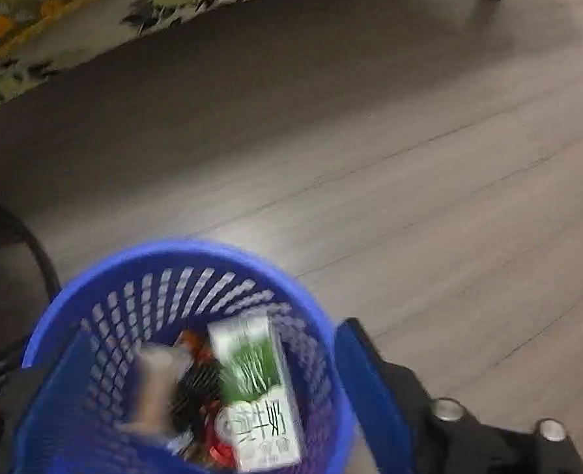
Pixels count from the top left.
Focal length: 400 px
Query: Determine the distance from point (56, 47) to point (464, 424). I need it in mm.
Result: Around 613 mm, point to point.
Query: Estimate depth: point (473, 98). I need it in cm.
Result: 66.3 cm from the camera.
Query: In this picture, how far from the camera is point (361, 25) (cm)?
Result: 72.6 cm.
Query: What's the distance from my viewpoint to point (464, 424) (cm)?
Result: About 7.0 cm.
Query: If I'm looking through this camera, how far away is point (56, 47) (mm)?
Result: I'd say 454 mm.
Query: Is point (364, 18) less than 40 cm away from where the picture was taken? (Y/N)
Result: N
